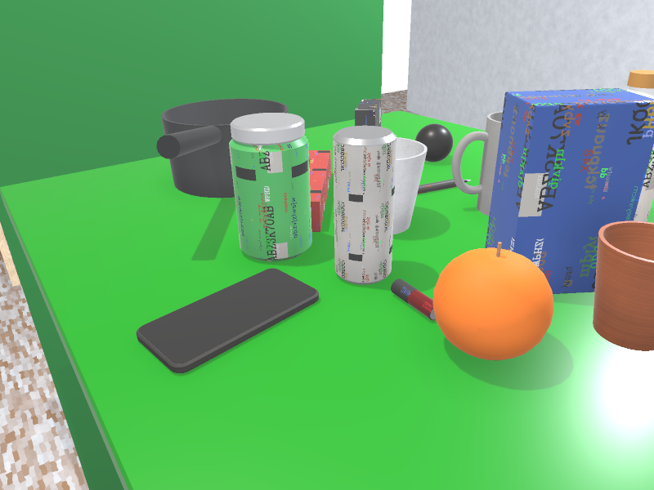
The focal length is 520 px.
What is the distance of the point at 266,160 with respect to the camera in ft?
1.507

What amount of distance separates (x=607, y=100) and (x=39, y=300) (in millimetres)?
889

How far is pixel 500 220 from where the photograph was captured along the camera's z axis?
44.9cm

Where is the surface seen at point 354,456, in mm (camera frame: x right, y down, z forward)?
(16, 122, 298)

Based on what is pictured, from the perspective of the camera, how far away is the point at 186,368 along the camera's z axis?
363 mm

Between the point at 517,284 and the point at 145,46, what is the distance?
74.9 centimetres

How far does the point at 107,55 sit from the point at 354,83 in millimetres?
507

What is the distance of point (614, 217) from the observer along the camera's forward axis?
0.417 meters

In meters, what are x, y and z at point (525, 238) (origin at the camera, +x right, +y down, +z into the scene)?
(0.161, -0.005, 0.421)

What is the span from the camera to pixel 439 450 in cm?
30.0

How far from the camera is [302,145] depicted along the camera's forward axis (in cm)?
47.4

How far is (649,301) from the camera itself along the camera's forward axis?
35.2 cm

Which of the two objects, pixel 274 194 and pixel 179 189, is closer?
pixel 274 194

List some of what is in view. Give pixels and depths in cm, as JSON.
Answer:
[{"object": "battery", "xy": [414, 297], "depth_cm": 42.5}, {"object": "can", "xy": [364, 202], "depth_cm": 42.8}, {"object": "jar", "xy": [271, 184], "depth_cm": 47.0}, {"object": "ball", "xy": [436, 141], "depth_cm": 75.1}]

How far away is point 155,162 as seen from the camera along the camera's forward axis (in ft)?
2.686

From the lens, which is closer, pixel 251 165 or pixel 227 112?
pixel 251 165

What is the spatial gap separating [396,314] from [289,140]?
0.180m

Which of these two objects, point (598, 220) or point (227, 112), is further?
point (227, 112)
